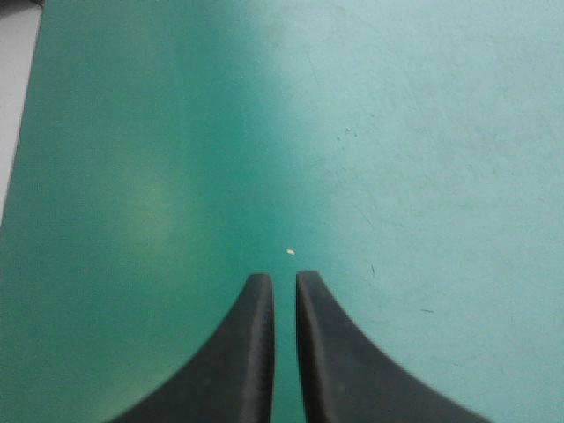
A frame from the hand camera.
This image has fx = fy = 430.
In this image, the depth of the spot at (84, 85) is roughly 520 mm.
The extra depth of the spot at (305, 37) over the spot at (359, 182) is 98 mm.
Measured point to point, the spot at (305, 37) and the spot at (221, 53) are 98 mm apart.
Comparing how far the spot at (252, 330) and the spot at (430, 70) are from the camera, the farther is the spot at (430, 70).
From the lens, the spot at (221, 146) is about 443 mm away.
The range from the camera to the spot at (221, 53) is 506 mm.
